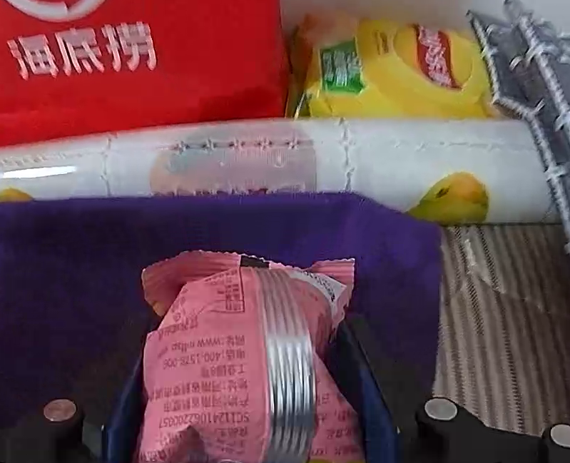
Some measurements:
further back: the purple cloth seen at x=26, y=289 or the pink snack packet seen at x=249, y=375: The purple cloth
viewer distance to the spot at pixel x=502, y=220: 23.6 centimeters
real distance the spot at pixel x=332, y=174 to the purple cloth seen at x=26, y=289: 17.8 centimeters
